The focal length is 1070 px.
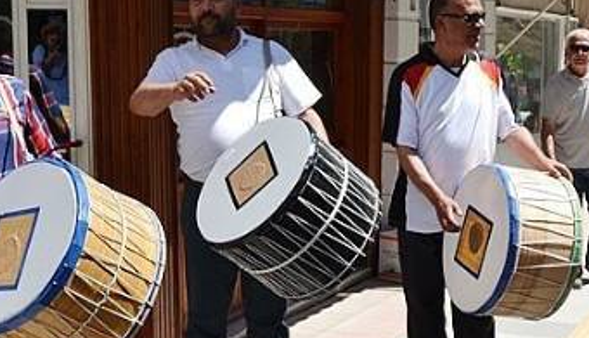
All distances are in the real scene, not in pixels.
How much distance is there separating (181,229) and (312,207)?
4.74ft

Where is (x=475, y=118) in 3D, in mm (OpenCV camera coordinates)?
(777, -215, 4579)

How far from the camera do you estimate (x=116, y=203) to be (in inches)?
141

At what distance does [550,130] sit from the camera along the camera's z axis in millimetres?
8060

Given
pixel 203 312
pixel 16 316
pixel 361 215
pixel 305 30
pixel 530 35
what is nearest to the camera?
pixel 16 316

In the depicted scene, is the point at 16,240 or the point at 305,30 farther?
the point at 305,30

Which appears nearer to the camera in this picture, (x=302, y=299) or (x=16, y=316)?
(x=16, y=316)

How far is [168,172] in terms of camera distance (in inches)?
209

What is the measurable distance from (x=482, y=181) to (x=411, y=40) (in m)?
4.10

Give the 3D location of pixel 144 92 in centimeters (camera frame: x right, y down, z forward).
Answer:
(-59, -30, 418)

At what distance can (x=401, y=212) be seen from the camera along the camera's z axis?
4715 mm

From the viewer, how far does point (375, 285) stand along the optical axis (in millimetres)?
7750

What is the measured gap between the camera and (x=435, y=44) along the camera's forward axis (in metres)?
4.59

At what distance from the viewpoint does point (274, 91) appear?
14.8ft

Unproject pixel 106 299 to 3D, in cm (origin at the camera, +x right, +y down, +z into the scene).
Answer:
(-60, 41, 336)

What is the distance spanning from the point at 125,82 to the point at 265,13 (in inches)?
67.2

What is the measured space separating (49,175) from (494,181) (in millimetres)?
1681

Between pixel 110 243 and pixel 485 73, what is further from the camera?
pixel 485 73

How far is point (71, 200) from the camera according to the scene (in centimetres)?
336

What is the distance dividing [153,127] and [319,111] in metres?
2.53

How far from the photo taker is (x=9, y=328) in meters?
3.23

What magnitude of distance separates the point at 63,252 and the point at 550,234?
1813 millimetres

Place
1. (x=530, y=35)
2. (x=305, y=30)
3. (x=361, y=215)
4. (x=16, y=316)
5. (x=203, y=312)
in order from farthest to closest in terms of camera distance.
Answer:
(x=530, y=35)
(x=305, y=30)
(x=203, y=312)
(x=361, y=215)
(x=16, y=316)
